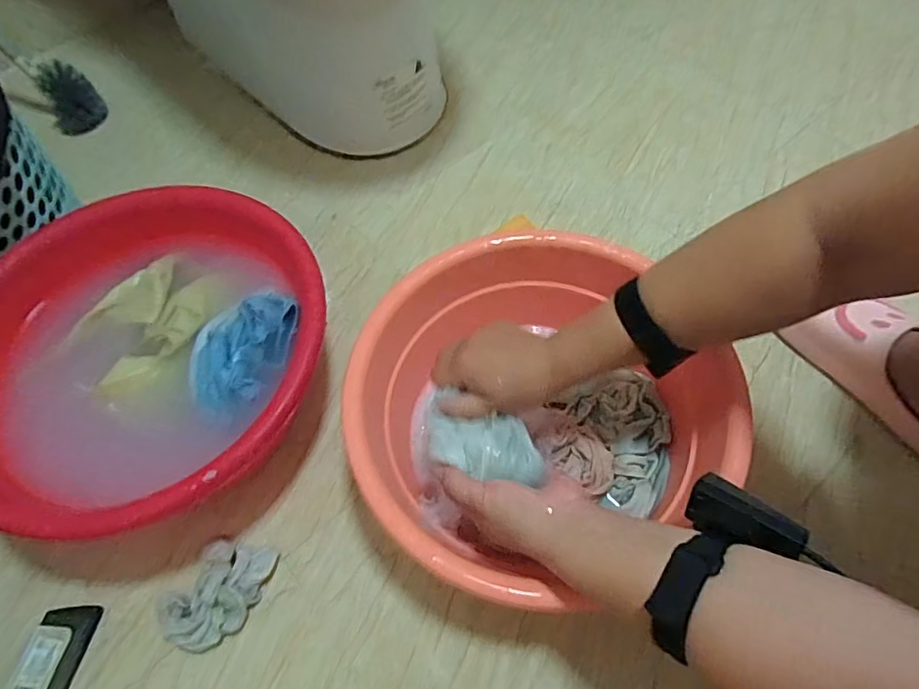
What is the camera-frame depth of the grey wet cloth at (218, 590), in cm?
50.8
